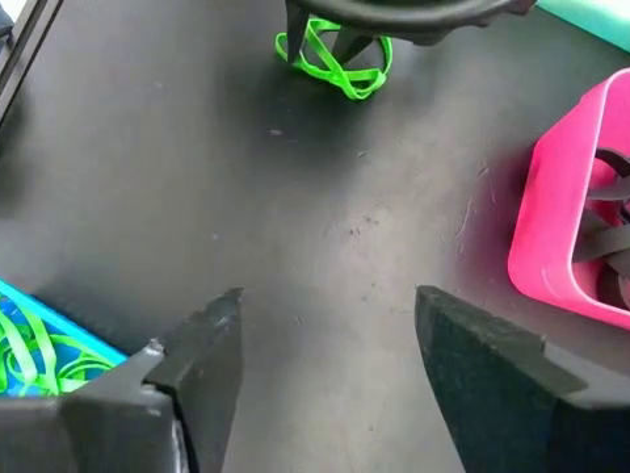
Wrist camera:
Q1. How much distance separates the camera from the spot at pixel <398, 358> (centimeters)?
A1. Somewhere near 26.1 cm.

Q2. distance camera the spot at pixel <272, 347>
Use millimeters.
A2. 253 mm from the camera.

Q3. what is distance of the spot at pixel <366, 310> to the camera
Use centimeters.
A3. Looks like 26.3 cm.

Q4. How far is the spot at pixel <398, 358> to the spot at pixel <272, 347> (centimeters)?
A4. Around 7.6 cm, point to point.

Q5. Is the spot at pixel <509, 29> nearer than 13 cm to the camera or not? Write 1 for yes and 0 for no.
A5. 0

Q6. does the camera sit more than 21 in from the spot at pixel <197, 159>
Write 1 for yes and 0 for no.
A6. 0

